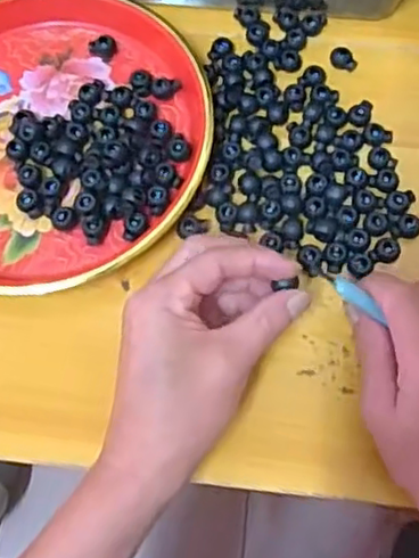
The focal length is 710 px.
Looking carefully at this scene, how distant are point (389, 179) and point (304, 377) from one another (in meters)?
0.135

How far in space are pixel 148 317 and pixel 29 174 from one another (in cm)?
15.0

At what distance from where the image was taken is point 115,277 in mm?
435

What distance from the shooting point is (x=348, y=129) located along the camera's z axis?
45.7 cm

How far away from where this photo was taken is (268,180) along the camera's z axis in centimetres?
44.5

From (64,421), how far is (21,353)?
1.90 inches

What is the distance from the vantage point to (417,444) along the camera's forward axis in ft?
1.165

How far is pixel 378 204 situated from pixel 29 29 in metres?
0.273

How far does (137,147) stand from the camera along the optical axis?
0.450m

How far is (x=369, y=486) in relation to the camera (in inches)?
16.00

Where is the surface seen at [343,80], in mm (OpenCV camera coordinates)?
(93, -138, 474)

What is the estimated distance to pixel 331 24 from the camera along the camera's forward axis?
49.0cm

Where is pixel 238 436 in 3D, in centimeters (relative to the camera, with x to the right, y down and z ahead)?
(1.7, 8.5, 41.6)

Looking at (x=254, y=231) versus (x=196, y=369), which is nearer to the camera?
(x=196, y=369)

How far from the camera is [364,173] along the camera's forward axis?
0.447m

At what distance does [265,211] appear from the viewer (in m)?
0.441

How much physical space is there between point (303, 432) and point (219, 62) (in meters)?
0.245

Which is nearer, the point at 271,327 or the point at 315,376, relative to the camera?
the point at 271,327

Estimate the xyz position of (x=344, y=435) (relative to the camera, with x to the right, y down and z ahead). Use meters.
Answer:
(0.076, 0.085, 0.416)

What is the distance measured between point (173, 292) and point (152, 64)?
199 millimetres
